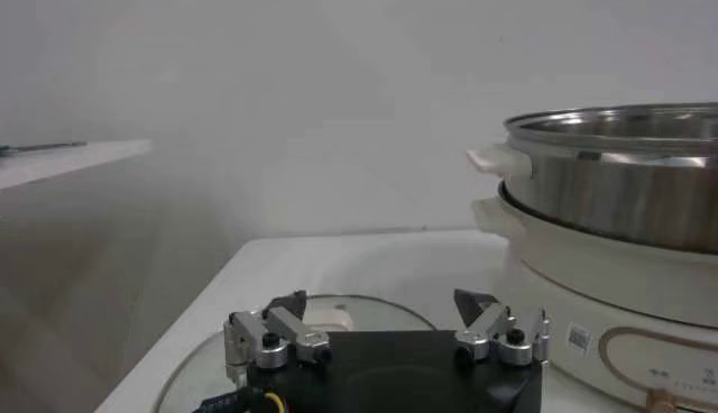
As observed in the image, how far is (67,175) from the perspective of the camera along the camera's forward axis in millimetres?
700

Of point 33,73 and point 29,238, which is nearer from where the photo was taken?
point 33,73

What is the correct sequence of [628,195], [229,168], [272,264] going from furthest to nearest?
1. [229,168]
2. [272,264]
3. [628,195]

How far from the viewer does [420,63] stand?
612mm

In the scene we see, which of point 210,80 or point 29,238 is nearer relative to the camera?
point 210,80

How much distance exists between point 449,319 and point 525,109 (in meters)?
0.40

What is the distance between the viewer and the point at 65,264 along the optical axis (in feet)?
2.51

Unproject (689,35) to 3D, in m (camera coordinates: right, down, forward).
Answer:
(0.519, -0.277, 0.580)

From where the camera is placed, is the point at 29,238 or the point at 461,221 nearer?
the point at 461,221

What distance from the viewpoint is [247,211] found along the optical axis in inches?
28.06

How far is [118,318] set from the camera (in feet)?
2.65

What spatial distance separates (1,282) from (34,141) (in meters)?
0.34

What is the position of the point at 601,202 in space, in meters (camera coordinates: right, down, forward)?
(0.172, -0.005, 0.263)

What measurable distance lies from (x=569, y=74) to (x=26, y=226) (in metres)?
1.06

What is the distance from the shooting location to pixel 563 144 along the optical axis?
27.8 centimetres

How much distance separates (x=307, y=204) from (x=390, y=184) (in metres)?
0.16

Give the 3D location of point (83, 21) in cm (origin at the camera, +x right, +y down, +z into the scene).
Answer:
(-46.9, -31.6, 61.3)

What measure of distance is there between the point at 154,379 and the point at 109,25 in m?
0.58

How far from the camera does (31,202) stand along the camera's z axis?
72.2 centimetres

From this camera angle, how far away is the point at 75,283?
2.558 feet

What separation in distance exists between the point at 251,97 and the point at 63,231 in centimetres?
48.9

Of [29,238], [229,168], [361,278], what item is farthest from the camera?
[29,238]

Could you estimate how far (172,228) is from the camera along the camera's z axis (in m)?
0.73
